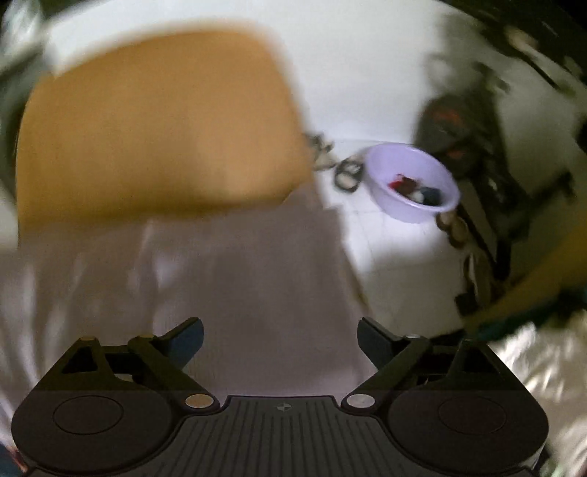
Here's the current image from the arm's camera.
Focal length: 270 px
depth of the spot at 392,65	94 cm
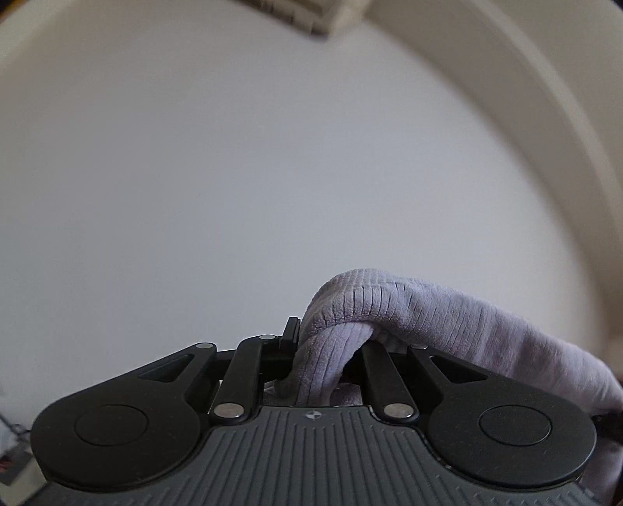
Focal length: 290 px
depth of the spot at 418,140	79 cm
